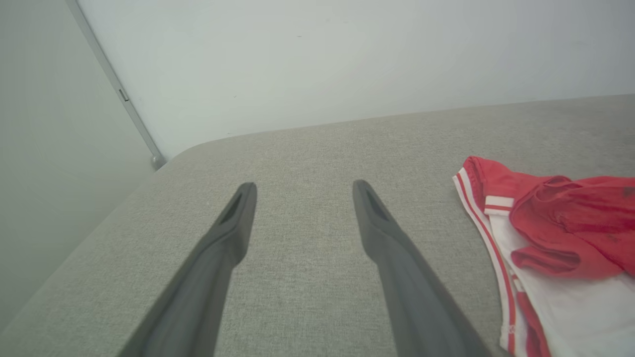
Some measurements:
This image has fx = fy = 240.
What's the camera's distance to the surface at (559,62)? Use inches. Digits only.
21.3
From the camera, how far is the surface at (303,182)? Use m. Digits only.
0.321
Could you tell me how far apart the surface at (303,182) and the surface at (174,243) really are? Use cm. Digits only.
16.7
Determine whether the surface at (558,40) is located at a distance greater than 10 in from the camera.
Yes.
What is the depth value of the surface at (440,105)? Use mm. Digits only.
637
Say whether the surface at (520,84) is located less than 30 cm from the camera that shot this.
No.
